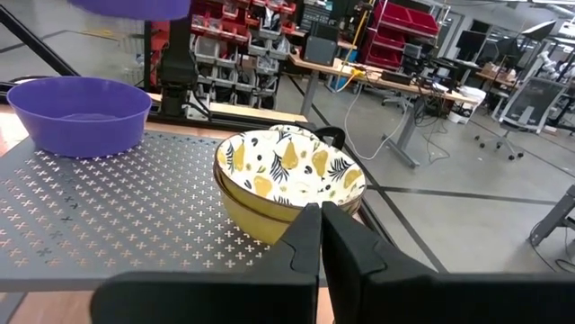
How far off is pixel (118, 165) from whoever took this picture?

11 in

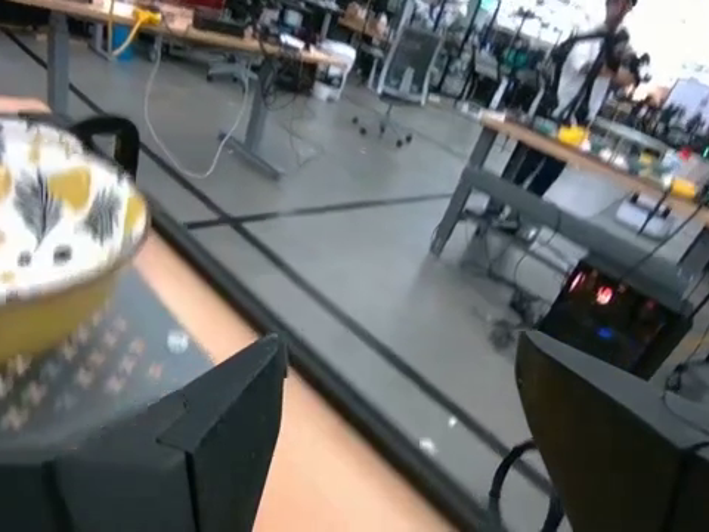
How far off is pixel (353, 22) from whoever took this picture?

224 in

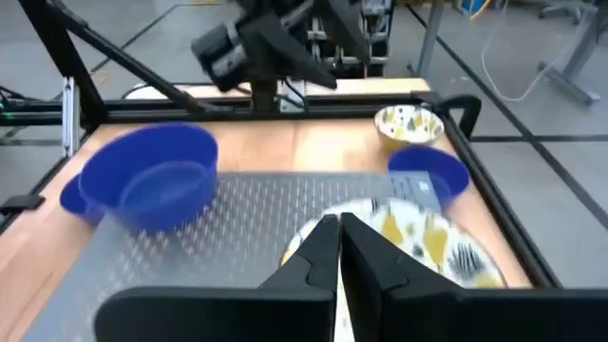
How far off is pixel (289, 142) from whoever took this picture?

23 in

